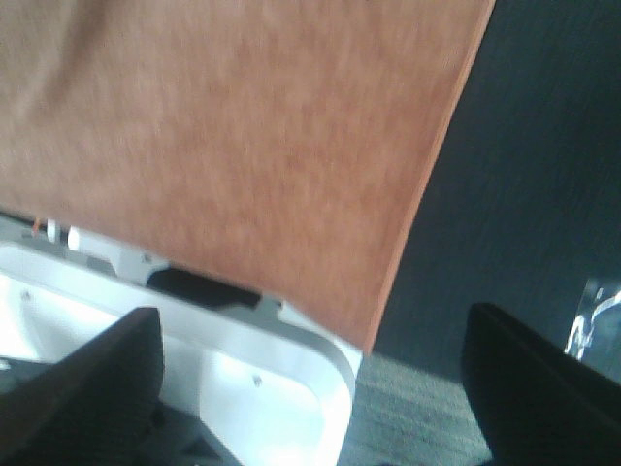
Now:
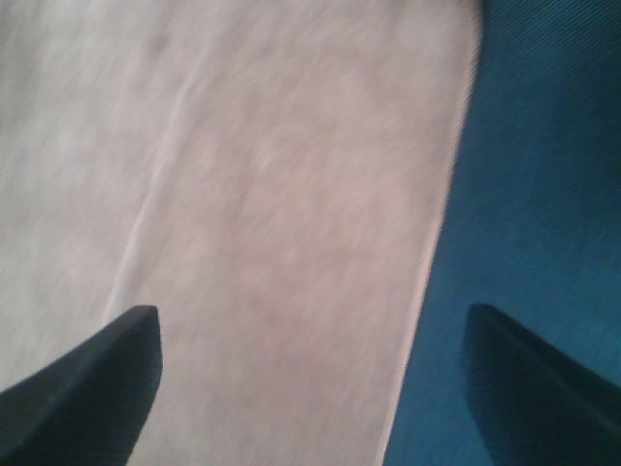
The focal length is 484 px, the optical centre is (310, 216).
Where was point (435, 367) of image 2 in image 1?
[528, 15]
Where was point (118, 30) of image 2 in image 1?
out of view
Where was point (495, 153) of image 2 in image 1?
out of view
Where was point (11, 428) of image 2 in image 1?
on the gripper
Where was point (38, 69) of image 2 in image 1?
out of view
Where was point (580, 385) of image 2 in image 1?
on the gripper
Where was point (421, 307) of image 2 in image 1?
out of view
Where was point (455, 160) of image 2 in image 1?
out of view
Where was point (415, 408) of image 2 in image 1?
[493, 75]
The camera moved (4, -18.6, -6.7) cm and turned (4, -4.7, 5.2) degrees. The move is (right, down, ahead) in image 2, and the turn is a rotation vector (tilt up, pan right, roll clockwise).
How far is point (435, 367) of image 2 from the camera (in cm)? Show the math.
Match in image 1: (528, 15)
Lens distortion: small
With the camera's turn undone = (528, 15) rotated by (-4, 4.7, -5.2) degrees = (552, 26)
Parallax in y = 26 - 367 = -341 px
Pixels from centre = 26 - 216 = -190 px
Depth = (focal length * move down - pixels from centre * move ahead) / parallax = (484 * (-18.6) - (-190) * (-6.7)) / (-341) = (-9002.4 - 1273) / (-341) = -10275.4 / (-341) = 30.1 cm
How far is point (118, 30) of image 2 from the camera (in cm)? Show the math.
Match in image 1: out of view, so can't triangulate
Depth ≈ 31.1 cm
